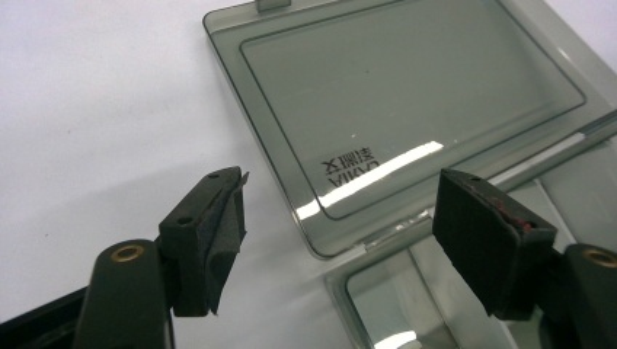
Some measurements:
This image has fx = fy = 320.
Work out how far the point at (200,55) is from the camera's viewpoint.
16.4 cm
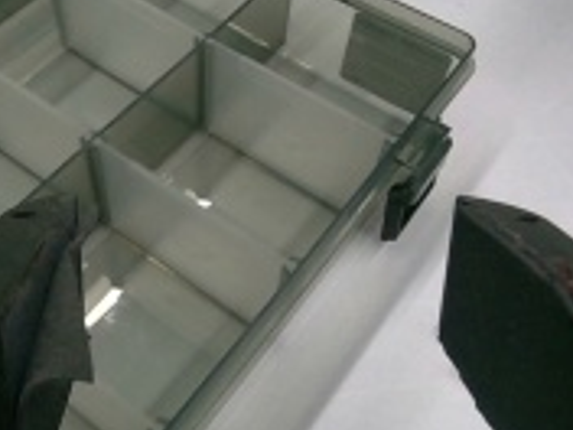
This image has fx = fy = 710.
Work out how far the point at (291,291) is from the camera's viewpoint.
16.9 cm
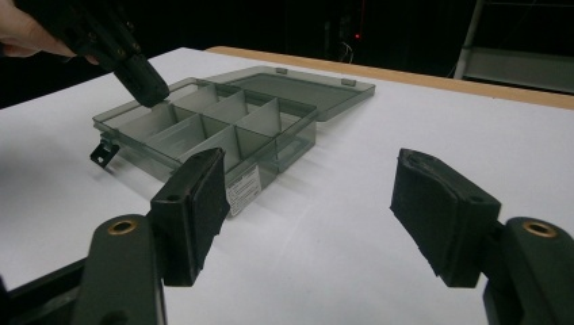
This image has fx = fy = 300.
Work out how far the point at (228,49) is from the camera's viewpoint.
66.6 cm
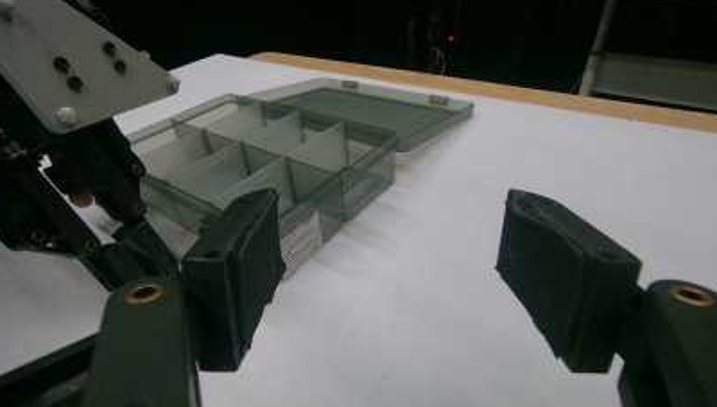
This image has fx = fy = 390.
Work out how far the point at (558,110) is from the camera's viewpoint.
37.9 cm
